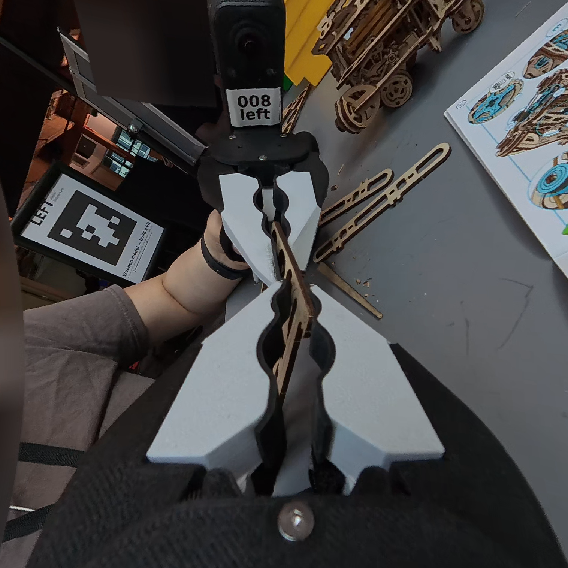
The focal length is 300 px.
Comparing how far pixel (283, 415) and pixel (183, 455) are from the camera, the farther is pixel (283, 415).
Of pixel (554, 120) and pixel (265, 388), the lower depth value goes to pixel (265, 388).
Along the camera's viewing axis, pixel (456, 163) is 19.3 centimetres out.
The image puts pixel (299, 474) at a depth of 17.6 centimetres.
The range from the camera to pixel (465, 429) is 6.4 centimetres.
The 3D distance between pixel (456, 163) and pixel (265, 388) comes to 19.2 centimetres.
